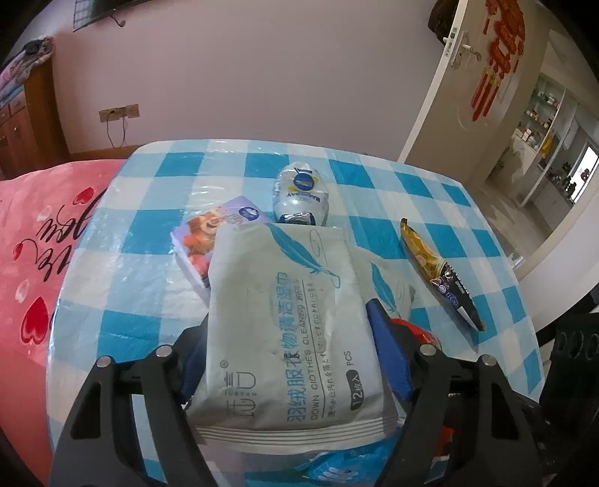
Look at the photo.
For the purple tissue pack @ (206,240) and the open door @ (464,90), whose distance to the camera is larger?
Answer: The open door.
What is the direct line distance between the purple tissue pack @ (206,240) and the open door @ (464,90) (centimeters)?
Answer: 119.8 cm.
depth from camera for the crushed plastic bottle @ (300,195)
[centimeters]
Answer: 21.4 cm.
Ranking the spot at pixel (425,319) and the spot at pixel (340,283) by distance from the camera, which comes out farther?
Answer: The spot at pixel (425,319).
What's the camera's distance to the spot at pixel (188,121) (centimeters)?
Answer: 111.4 cm.
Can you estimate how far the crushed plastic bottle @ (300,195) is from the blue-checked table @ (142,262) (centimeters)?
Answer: 15.7 cm.
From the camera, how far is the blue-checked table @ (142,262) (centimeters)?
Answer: 16.5 cm.
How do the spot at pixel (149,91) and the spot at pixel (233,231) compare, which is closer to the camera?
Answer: The spot at pixel (233,231).
